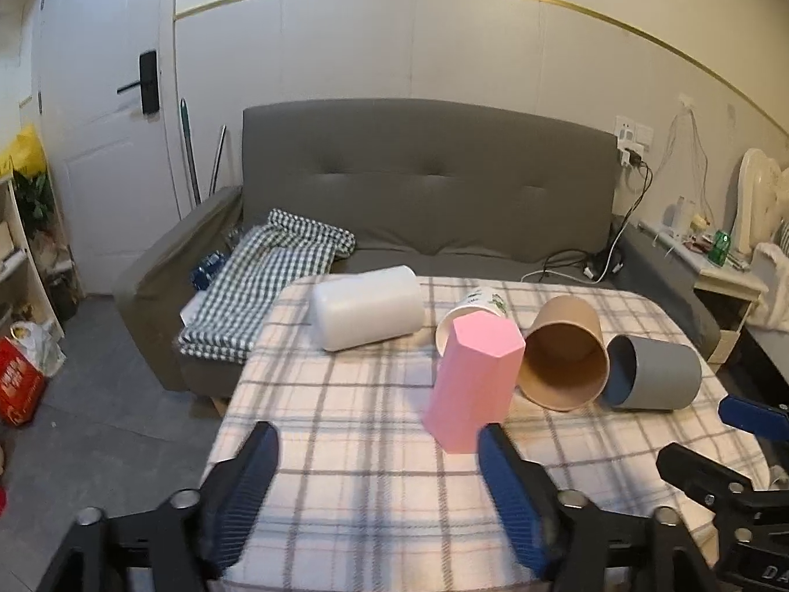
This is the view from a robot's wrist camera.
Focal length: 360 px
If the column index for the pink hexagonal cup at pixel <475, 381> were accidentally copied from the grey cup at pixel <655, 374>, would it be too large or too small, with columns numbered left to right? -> too large
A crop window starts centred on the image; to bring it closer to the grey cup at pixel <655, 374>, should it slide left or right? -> right
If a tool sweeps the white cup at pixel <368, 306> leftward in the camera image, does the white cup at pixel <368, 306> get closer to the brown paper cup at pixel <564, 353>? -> no
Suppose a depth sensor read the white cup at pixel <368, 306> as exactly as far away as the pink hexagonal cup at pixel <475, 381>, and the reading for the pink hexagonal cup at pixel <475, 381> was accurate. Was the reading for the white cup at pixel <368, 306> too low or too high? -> too low
